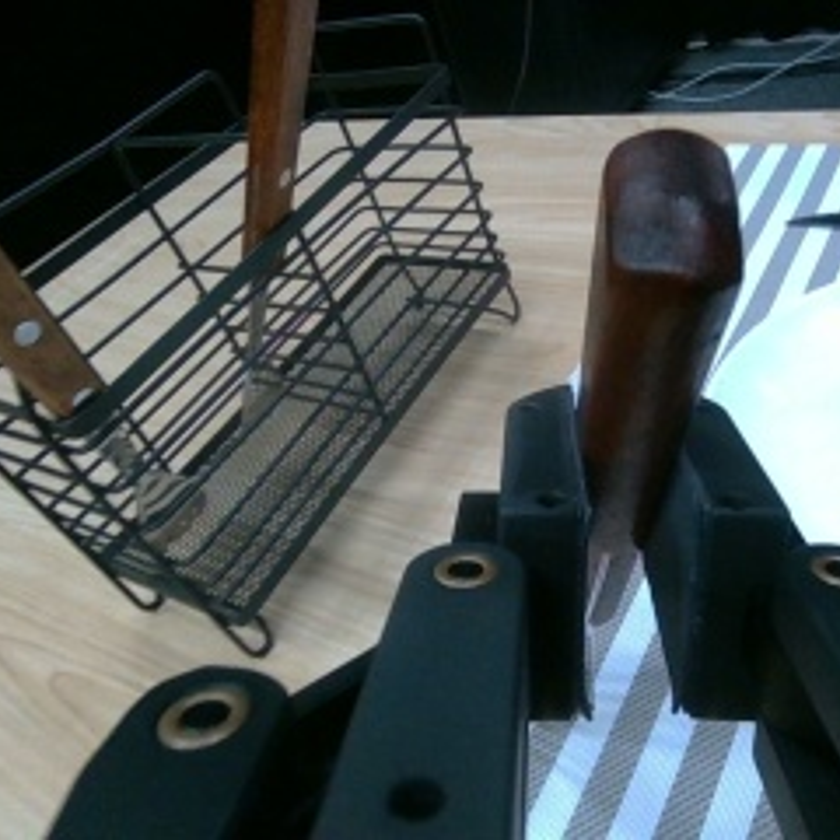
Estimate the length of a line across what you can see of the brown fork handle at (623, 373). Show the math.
Real span ≈ 1.2 cm
Edges: (581, 369), (702, 383)
Span in the image = sqrt((702 - 581)^2 + (383 - 369)^2) = 122 px
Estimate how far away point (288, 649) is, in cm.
27.7
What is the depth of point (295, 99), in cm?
21.2
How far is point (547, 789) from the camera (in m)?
0.22
